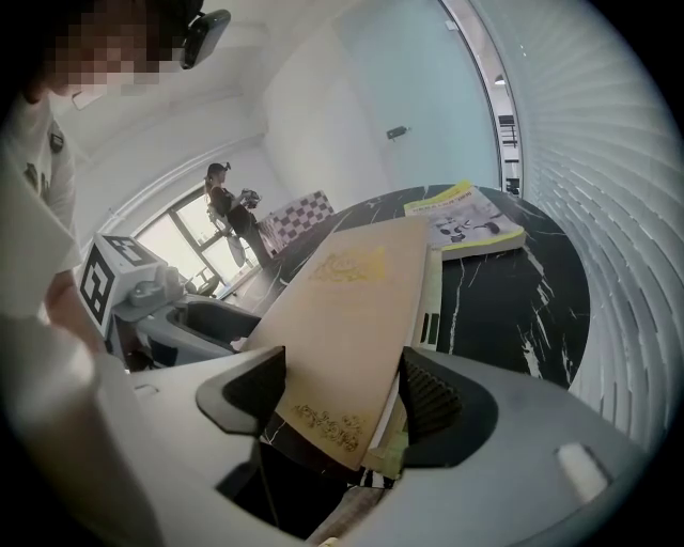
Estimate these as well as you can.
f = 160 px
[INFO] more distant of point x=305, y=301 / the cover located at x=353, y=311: point x=305, y=301
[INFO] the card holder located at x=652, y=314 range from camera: not visible
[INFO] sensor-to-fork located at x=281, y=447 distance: no fork visible
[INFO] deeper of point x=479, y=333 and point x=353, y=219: point x=353, y=219
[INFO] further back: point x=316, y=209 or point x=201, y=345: point x=316, y=209
